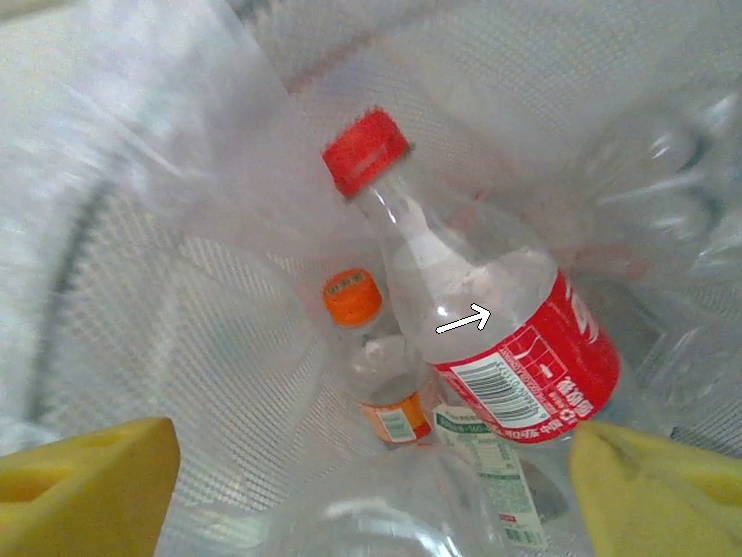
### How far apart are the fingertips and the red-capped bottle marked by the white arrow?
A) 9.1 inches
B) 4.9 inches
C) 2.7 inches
C

